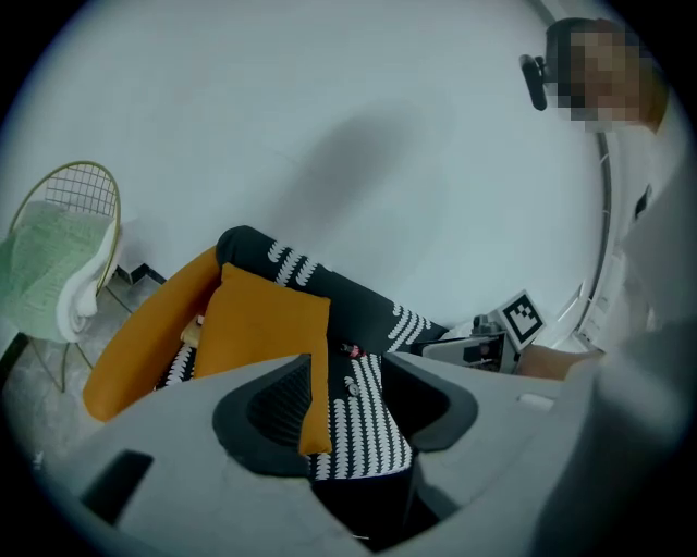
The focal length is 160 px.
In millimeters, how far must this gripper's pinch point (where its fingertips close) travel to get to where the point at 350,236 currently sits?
549

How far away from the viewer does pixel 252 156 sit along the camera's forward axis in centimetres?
43.0

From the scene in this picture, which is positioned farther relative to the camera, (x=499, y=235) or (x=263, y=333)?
(x=499, y=235)

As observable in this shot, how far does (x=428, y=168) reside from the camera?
1.648 feet

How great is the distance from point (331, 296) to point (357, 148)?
558 millimetres

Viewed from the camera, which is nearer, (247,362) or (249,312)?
(247,362)

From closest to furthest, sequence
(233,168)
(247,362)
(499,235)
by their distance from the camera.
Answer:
(247,362) → (233,168) → (499,235)

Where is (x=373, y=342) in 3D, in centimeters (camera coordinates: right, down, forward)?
(12.3, 34.4, 81.5)

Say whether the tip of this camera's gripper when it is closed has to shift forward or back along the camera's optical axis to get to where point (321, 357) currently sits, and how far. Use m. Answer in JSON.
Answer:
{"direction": "forward", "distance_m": 0.357}

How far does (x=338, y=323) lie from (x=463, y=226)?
717 millimetres

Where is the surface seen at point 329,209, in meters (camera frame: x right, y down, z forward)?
(-0.071, -0.239, 0.560)

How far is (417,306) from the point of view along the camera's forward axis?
0.84 meters

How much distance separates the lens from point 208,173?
42.4cm

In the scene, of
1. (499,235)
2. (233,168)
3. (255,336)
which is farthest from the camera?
(499,235)

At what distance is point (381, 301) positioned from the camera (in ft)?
2.54

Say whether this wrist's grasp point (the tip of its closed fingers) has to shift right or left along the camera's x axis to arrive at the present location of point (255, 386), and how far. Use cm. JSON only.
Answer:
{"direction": "left", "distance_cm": 5.3}

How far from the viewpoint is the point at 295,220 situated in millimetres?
567

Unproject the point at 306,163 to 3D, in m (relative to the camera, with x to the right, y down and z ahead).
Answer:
(-0.141, -0.371, 0.471)

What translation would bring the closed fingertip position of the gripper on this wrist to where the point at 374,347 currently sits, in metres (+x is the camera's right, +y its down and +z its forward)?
(0.124, 0.328, 0.719)

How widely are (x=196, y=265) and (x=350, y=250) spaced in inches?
22.10

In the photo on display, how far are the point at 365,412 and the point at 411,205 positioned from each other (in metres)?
0.84

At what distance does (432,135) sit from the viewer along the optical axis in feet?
1.44

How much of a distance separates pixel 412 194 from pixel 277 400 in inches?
26.21

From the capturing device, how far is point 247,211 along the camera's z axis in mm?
526

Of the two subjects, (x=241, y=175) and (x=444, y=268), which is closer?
(x=241, y=175)

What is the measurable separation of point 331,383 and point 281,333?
0.33 metres

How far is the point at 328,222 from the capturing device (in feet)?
1.92
